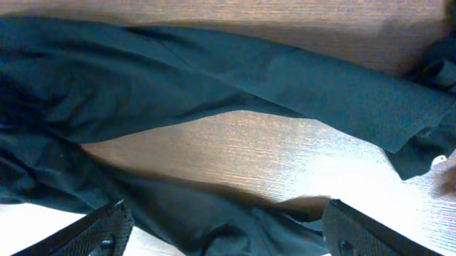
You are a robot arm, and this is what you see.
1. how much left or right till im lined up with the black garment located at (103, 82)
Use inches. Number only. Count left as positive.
+6.2
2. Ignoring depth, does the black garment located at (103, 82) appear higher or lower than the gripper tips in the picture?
higher
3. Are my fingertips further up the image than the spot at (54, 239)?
yes
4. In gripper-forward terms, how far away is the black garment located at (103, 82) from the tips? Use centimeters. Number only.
21.8
